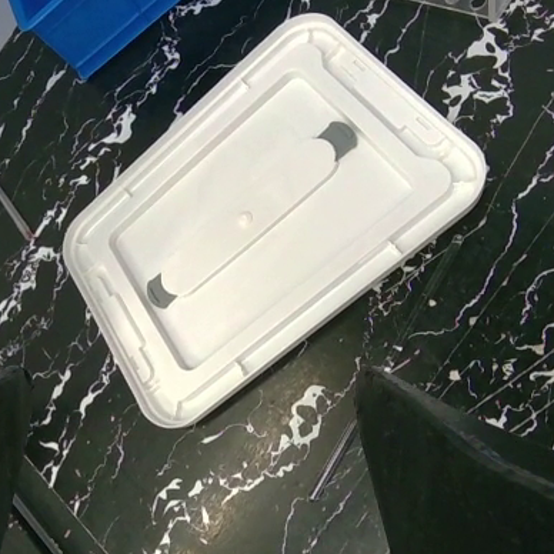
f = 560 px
[INFO] the white plastic lid near (x=311, y=173) or the blue bin in front: the white plastic lid
[INFO] width of the white plastic lid near (x=311, y=173) in scene: 0.294 m
[INFO] real distance the blue bin near (x=89, y=16) to the white plastic lid near (x=311, y=173): 0.260 m
